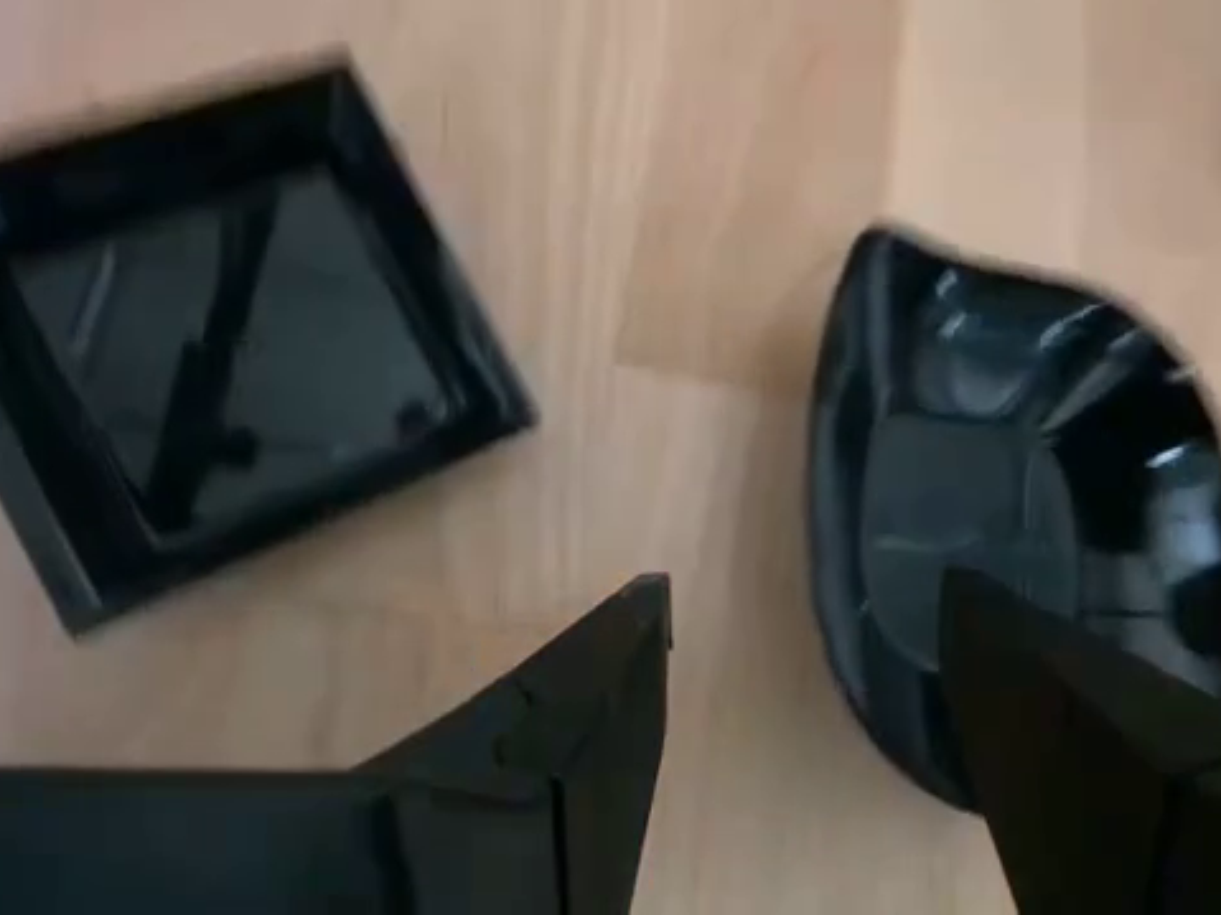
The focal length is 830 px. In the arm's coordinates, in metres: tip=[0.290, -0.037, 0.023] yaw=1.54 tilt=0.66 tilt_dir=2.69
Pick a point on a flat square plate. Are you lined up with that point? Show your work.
Flat square plate: at (204, 357)
Spot straight below the gripper: (727, 615)
Gap right in the picture ~ -0.079 m
Gap up in the picture ~ 0.034 m
Picture right, in the arm's axes = (cos(yaw), sin(yaw)) = (cos(1.54), sin(1.54)) = (0.031, 1.000)
Picture up, in the arm's axes = (-sin(yaw), cos(yaw)) = (-1.000, 0.031)
Move = gap right * picture right + gap up * picture up = -0.079 * (0.031, 1.000) + 0.034 * (-1.000, 0.031) = (-0.036, -0.078) m
New position = tip + move = (0.290, -0.037) + (-0.036, -0.078) = (0.254, -0.115) m
Length of the move = sqrt((-0.036)**2 + (-0.078)**2) = 0.086 m
Lined up (within 0.02 m)? 0.086 >= 0.02, so no
